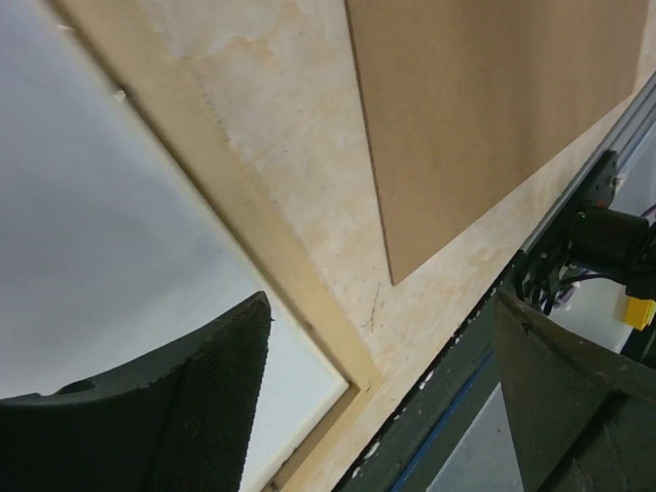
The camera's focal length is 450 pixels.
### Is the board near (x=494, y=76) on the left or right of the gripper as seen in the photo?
right

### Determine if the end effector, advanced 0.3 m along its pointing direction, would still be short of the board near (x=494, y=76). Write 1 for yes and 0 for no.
0

